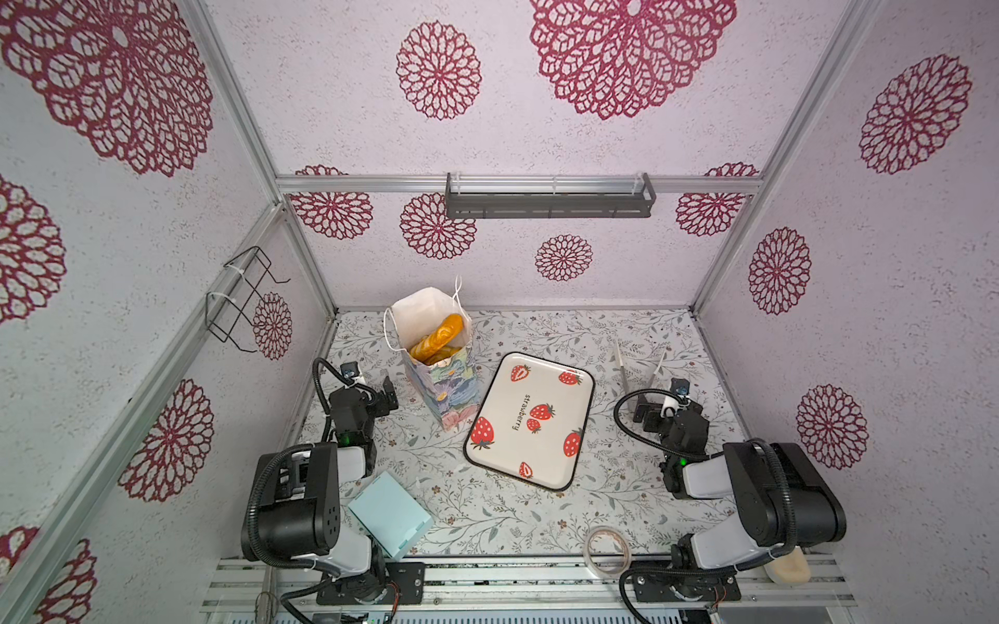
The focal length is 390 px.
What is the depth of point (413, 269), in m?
1.165
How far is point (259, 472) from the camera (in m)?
0.484
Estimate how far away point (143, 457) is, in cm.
62.0
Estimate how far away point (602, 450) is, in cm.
94.0
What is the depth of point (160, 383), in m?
0.613
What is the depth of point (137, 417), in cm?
57.4
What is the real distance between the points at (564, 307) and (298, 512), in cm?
98.3
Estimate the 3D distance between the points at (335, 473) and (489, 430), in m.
0.495
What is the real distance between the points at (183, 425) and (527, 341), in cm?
81.7
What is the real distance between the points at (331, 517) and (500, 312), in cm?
84.9
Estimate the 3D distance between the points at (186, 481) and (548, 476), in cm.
71.4
